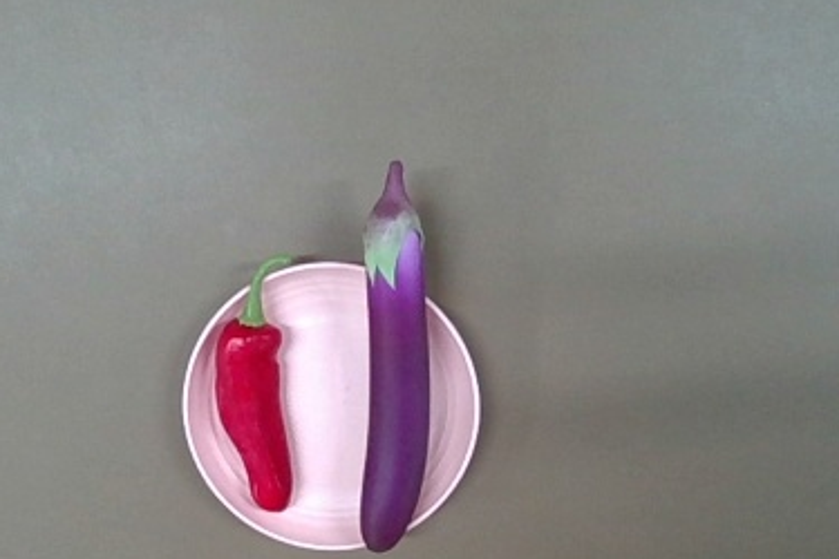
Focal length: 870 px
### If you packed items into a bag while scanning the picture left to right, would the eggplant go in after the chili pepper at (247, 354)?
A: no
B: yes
B

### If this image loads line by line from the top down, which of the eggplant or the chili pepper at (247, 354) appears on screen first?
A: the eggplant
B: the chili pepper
B

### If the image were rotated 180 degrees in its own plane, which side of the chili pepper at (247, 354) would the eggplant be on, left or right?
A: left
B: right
A

